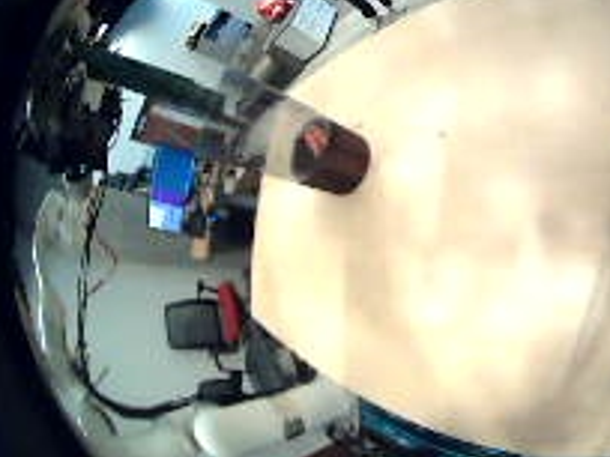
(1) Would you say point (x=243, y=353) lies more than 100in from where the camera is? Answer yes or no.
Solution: no
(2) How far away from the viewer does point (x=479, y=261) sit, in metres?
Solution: 0.191m
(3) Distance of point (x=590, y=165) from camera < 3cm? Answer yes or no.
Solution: no
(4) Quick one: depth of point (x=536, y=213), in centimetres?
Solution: 13.8cm
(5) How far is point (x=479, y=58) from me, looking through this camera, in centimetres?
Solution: 19.0cm
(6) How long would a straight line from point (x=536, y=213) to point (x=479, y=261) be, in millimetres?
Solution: 83mm
